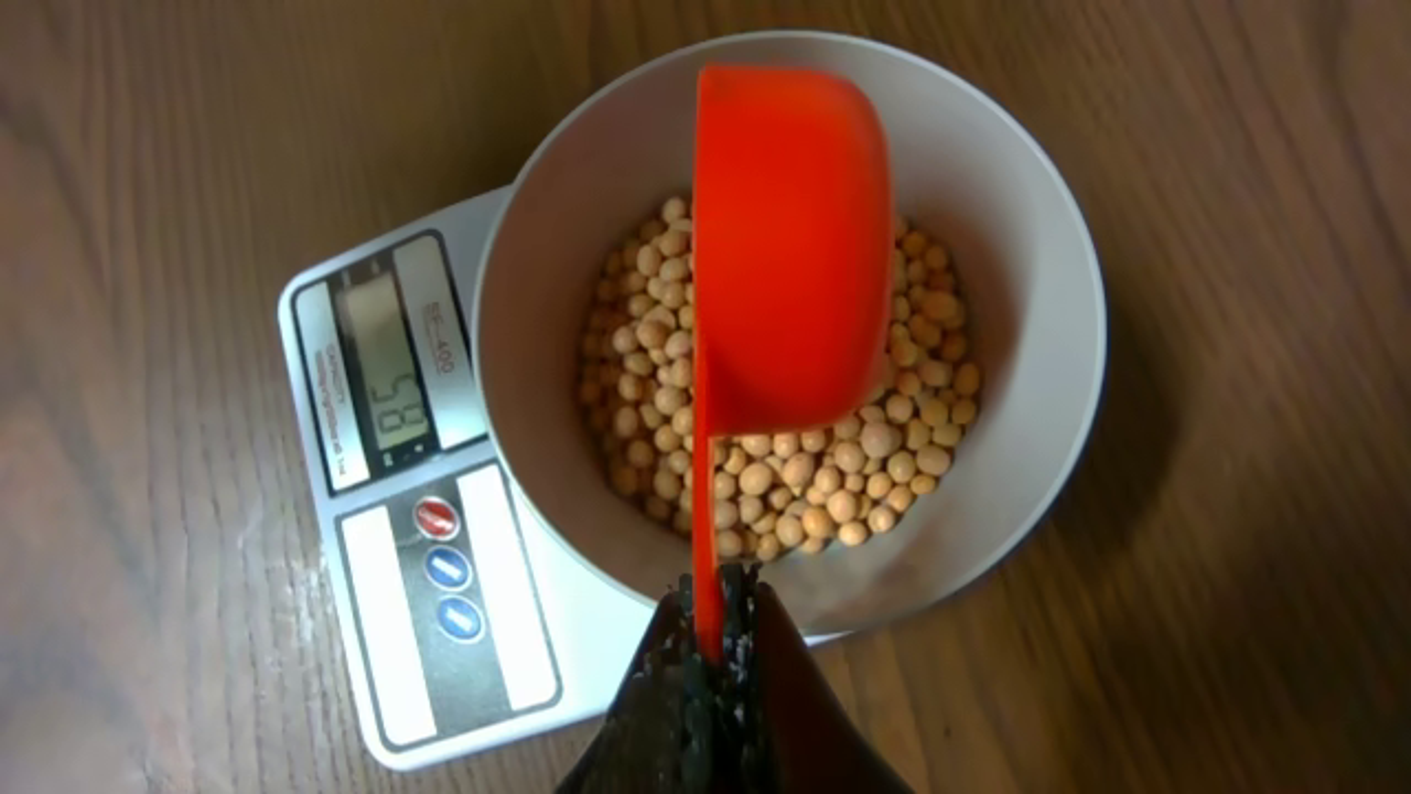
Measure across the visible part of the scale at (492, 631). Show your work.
Real size ≈ 15.2 cm
Edge pixels: (363, 246), (527, 735)
Apparent size = √((527 − 363)² + (735 − 246)²) = 516 px
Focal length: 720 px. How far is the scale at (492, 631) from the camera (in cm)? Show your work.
Distance = focal length × real size ÷ apparent size = 720 × 15.2 ÷ 516 = 21.2 cm
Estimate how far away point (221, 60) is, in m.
0.263
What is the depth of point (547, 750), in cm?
20.5
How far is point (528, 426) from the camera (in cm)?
14.8
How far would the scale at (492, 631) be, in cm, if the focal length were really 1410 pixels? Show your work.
Distance = focal length × real size ÷ apparent size = 1410 × 15.2 ÷ 516 = 41.5 cm
